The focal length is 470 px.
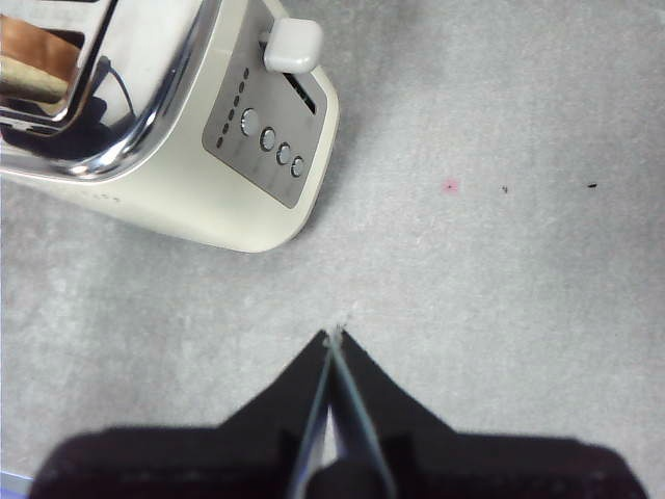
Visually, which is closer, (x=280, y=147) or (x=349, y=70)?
(x=280, y=147)

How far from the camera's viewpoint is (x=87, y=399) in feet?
1.319

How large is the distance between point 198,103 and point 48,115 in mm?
69

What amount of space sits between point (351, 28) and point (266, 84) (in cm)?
17.1

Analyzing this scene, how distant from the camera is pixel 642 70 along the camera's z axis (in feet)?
1.023

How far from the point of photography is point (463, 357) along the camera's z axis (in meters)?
0.311

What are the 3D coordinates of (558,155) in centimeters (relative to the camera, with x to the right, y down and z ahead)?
(14.7, -6.3, 31.8)

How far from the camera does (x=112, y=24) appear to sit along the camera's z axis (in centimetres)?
21.2

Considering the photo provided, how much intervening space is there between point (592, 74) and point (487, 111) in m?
0.071

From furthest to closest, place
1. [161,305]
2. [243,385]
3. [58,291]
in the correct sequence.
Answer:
1. [58,291]
2. [161,305]
3. [243,385]

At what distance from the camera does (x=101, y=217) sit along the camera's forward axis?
17.19 inches

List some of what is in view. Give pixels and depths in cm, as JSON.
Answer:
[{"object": "button", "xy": [249, 123], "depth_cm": 25.1}]

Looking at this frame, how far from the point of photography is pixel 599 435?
279mm

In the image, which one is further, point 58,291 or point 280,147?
point 58,291

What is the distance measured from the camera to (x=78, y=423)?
0.401 m

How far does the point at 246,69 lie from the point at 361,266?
6.41 inches

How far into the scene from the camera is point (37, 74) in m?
0.213

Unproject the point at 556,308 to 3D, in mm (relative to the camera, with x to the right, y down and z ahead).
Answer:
(137, 38, 300)
